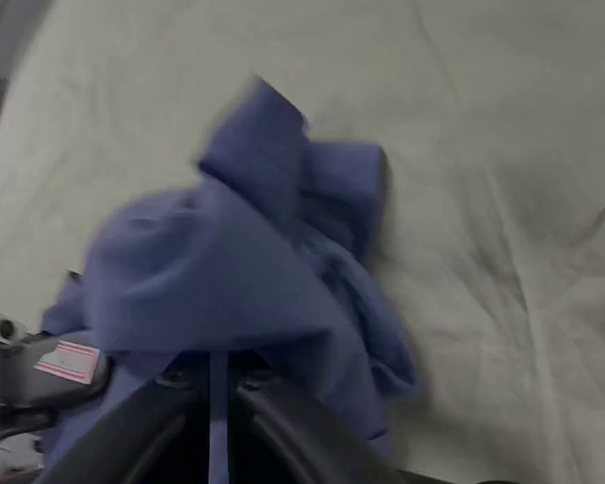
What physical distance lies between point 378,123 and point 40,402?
0.641 ft

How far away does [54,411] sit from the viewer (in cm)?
16.6

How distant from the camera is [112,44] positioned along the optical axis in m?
0.286

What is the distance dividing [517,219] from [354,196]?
0.052 m

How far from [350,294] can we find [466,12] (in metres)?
0.094

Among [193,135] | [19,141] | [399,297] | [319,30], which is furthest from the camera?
[19,141]

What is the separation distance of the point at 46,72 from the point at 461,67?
620 mm

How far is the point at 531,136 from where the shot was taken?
9.4cm

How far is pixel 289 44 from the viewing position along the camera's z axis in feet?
0.496

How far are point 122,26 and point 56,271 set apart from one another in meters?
0.240

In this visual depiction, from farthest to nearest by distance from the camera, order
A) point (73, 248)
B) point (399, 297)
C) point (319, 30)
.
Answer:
1. point (73, 248)
2. point (319, 30)
3. point (399, 297)

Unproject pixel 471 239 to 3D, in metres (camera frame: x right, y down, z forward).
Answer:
(0.047, 0.000, 0.106)

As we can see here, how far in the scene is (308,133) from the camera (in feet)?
0.475

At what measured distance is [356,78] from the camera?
5.16 inches

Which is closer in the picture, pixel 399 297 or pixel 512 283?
pixel 512 283

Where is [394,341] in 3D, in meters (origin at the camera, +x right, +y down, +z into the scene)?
(0.028, 0.030, 0.116)

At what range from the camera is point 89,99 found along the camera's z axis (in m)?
0.310

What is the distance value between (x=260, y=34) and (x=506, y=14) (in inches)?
4.31

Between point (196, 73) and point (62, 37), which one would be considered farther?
point (62, 37)

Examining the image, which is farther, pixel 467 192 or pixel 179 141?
pixel 179 141

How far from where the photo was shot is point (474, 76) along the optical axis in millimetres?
104

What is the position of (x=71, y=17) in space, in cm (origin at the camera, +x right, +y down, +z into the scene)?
(-31.7, -31.6, 42.9)

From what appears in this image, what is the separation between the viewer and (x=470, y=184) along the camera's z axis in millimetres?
106
